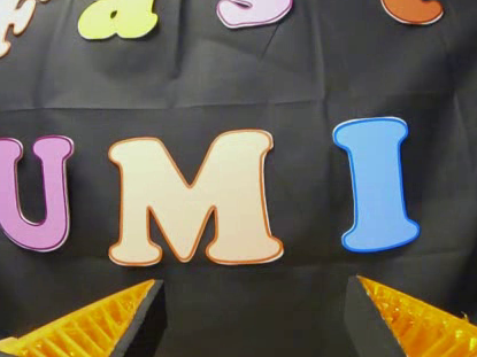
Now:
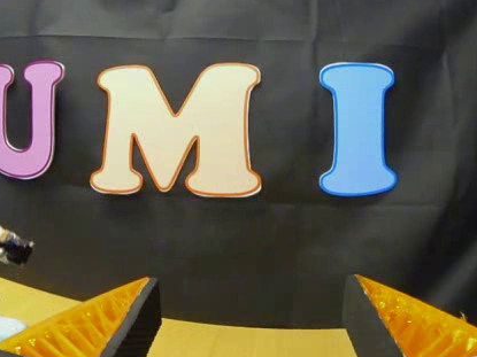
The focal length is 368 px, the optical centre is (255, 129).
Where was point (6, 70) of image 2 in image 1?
[14, 144]
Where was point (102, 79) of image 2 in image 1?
[113, 153]
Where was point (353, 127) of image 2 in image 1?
[371, 183]
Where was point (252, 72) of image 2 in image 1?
[264, 138]
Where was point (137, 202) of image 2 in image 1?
[158, 273]
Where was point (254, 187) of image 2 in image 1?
[276, 252]
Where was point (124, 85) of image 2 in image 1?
[136, 158]
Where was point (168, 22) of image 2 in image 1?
[174, 90]
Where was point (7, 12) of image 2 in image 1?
[11, 82]
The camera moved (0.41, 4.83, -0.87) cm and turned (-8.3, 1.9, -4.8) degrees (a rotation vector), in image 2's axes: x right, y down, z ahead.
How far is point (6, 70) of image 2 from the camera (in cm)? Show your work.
Same point in image 1: (14, 144)
Lens distortion: too large to triangulate
Depth by eye: about 81.5 cm
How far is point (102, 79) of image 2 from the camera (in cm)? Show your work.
Same point in image 1: (113, 153)
Lens distortion: too large to triangulate
Depth by eye: about 82.1 cm
